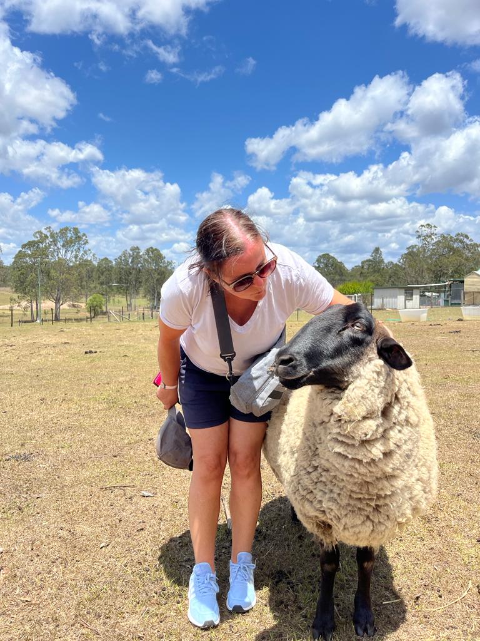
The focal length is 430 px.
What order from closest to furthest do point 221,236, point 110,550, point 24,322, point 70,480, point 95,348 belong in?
point 221,236 → point 110,550 → point 70,480 → point 95,348 → point 24,322

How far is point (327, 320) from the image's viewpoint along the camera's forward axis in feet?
7.92

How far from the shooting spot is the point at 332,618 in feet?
8.24

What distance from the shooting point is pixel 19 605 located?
2.73m

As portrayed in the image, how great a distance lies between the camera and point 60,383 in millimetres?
9266

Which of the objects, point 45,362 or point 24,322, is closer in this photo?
point 45,362

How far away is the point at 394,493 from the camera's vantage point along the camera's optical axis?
7.69ft

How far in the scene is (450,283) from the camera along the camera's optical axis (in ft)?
178

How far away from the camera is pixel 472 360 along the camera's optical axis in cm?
1035

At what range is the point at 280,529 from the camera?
141 inches

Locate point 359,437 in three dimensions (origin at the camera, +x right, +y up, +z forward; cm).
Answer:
(63, -62, 229)

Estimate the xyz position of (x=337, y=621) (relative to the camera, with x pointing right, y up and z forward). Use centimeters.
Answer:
(58, -180, 257)

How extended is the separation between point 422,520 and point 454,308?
4200 centimetres

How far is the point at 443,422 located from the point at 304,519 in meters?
4.12

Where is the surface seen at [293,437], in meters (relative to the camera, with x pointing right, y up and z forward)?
(0.34, -0.75, 2.75)

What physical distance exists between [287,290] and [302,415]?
0.83 m

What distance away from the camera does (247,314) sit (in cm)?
262

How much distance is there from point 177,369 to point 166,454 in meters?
0.68

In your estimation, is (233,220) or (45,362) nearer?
(233,220)

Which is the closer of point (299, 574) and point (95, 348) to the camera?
point (299, 574)

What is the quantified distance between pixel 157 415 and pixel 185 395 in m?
4.31

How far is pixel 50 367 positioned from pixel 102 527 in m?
8.73

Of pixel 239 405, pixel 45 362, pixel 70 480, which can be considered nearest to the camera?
pixel 239 405
